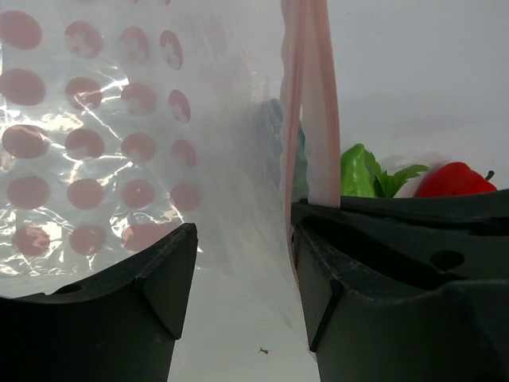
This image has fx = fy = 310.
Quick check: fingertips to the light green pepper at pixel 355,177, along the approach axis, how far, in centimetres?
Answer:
About 11.4 centimetres
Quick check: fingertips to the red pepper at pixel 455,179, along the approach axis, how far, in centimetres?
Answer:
About 14.1 centimetres
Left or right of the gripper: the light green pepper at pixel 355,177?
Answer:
Right
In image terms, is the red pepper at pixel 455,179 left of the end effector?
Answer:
No
